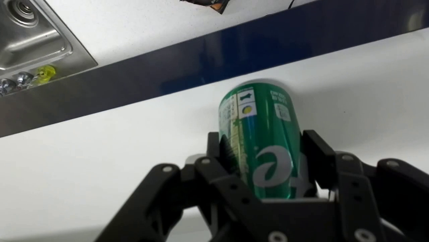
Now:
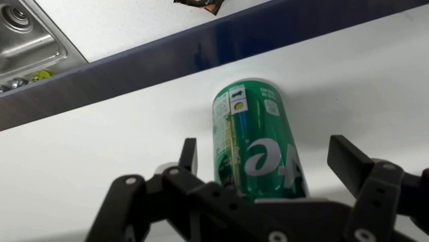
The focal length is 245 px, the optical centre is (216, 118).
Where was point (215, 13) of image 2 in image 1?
[221, 12]
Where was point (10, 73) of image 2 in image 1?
[16, 67]
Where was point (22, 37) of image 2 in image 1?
[28, 32]
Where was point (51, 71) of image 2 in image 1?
[56, 66]
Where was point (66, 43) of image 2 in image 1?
[72, 39]
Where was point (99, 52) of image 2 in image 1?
[104, 48]
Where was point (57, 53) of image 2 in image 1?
[62, 48]
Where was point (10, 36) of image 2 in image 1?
[15, 30]
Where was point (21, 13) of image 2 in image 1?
[27, 7]
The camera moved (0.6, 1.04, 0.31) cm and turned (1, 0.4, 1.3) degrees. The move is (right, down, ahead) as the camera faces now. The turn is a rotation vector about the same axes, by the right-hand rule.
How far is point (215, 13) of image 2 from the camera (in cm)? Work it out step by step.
Match in image 1: (221, 12)
Lens distortion: small
Corrected for the turn = (221, 12) rotated by (-1, -0.4, -1.3) degrees = (217, 17)
Parallax in y = 17 - 13 = 4 px, too small to triangulate
Depth by eye ≈ 80.2 cm
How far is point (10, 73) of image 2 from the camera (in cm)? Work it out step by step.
Match in image 1: (16, 67)
Lens distortion: small
Corrected for the turn = (16, 67) rotated by (-1, -0.4, -1.3) degrees = (13, 76)
Parallax in x = 13 - 10 = 3 px, too small to triangulate
Depth by eye ≈ 95.6 cm
